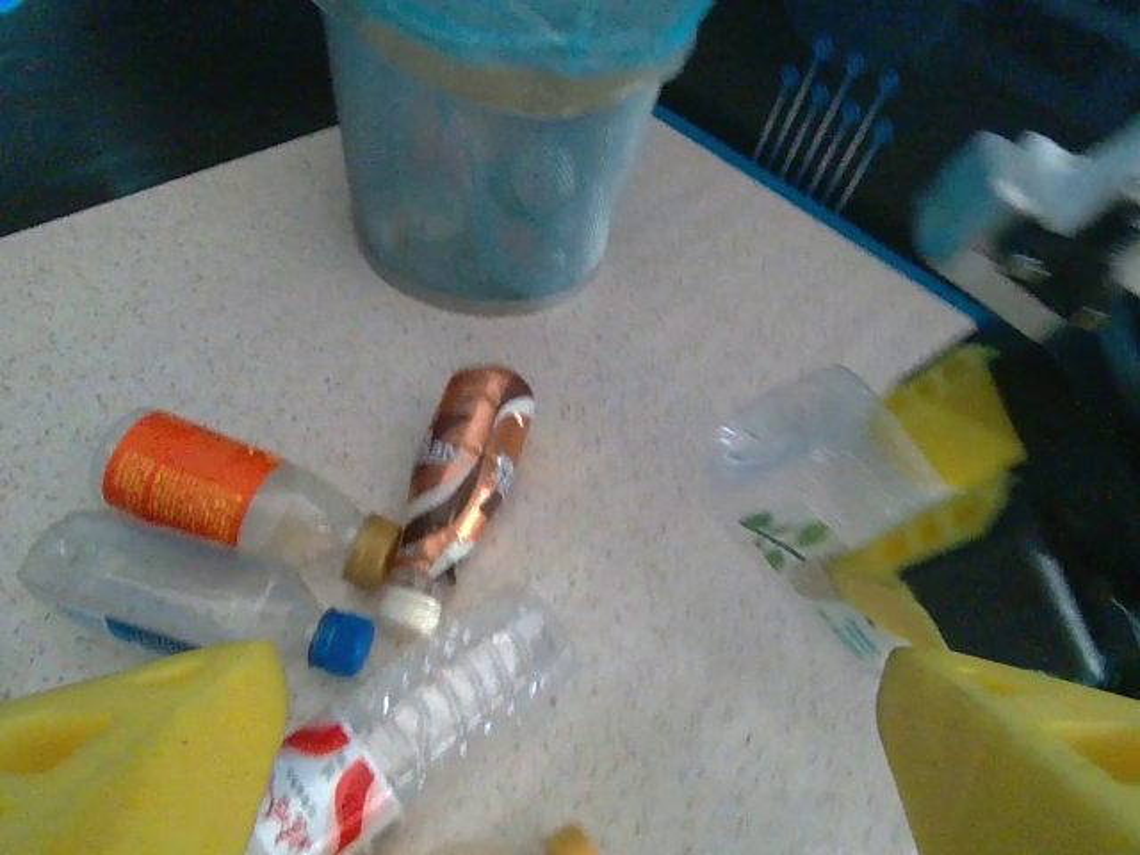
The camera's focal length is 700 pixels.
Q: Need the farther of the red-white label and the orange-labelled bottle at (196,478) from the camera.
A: The orange-labelled bottle, it's more distant.
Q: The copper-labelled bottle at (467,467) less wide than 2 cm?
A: no
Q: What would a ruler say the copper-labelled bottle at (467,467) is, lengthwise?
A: It comes to about 16.5 cm.
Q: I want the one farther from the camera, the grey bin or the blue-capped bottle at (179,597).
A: The farther one is the grey bin.
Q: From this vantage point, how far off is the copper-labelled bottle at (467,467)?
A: Maybe 39.3 cm.
